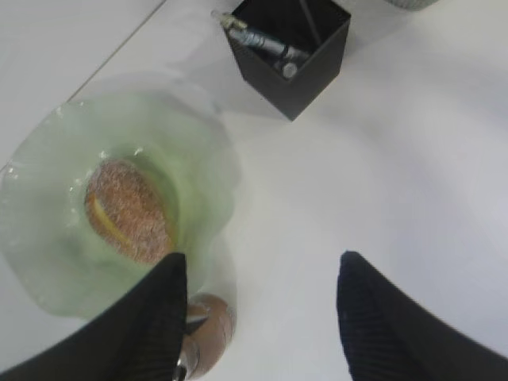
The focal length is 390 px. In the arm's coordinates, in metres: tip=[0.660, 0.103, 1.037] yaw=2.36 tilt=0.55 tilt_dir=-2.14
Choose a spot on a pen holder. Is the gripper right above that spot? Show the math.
Pen holder: pixel (282, 19)
Going straight down, the gripper lands at: (292, 257)
Error right in the picture: about -0.006 m
Error up in the picture: about 0.216 m
Picture right, in the arm's axes = (cos(yaw), sin(yaw)) = (cos(2.36), sin(2.36)) = (-0.710, 0.704)
Picture up, in the arm's axes = (-sin(yaw), cos(yaw)) = (-0.704, -0.710)
Move = error right * picture right + error up * picture up = -0.006 * (-0.710, 0.704) + 0.216 * (-0.704, -0.710) = (-0.148, -0.158) m
Goal = tip + move = (0.660, 0.103) + (-0.148, -0.158) = (0.512, -0.055) m
Length of the move = sqrt((-0.148)^2 + (-0.158)^2) = 0.216 m
Lined up (within 0.02 m)? 0.216 >= 0.02, so no
